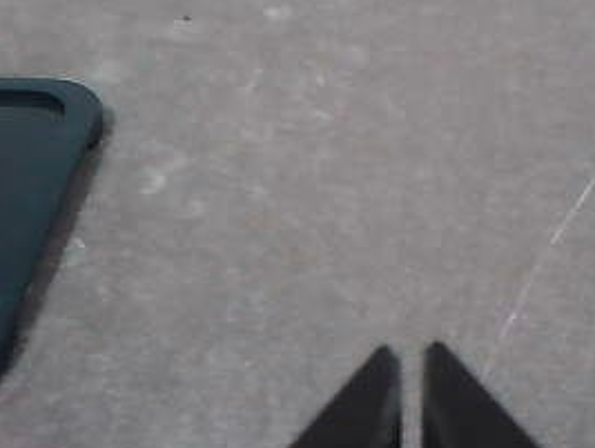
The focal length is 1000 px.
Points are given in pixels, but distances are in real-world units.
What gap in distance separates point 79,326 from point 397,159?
129 millimetres

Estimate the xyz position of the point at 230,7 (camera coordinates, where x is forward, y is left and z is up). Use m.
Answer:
(0.460, 0.031, 0.099)

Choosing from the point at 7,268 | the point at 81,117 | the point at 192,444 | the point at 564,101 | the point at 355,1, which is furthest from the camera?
the point at 355,1

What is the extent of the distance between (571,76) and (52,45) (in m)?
0.22

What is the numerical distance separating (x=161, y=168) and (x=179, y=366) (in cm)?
9.6

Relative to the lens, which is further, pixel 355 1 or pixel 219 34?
pixel 355 1

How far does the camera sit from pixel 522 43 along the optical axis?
0.44 metres

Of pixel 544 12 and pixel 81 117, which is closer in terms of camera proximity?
pixel 81 117

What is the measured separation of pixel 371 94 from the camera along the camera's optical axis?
400 millimetres

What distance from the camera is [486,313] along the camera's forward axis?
0.987 feet

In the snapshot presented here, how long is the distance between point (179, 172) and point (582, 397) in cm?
15.9

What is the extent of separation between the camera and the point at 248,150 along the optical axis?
36.9 centimetres

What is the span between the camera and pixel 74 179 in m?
0.35

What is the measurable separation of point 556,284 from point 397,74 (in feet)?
0.45

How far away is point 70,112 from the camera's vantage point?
37.3 cm

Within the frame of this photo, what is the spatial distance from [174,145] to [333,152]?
0.187ft

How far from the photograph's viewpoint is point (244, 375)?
28.2 cm

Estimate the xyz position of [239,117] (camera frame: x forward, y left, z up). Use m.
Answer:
(0.385, 0.022, 0.041)

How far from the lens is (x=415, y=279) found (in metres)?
0.31

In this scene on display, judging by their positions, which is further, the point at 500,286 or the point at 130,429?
the point at 500,286

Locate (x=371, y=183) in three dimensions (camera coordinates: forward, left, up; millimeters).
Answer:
(353, -26, 14)

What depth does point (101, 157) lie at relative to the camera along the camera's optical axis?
36.4cm

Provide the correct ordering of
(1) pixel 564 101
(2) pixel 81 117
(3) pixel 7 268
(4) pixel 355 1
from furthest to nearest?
1. (4) pixel 355 1
2. (1) pixel 564 101
3. (2) pixel 81 117
4. (3) pixel 7 268
